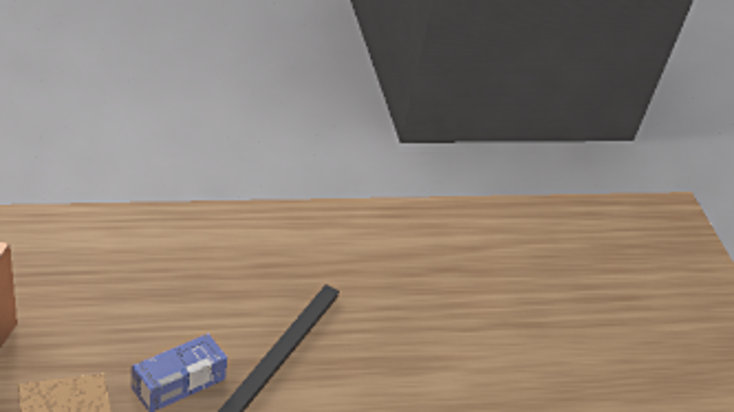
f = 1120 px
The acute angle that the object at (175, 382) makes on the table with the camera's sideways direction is 38 degrees.
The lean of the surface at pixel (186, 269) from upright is 90 degrees.
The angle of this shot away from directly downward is 50 degrees.
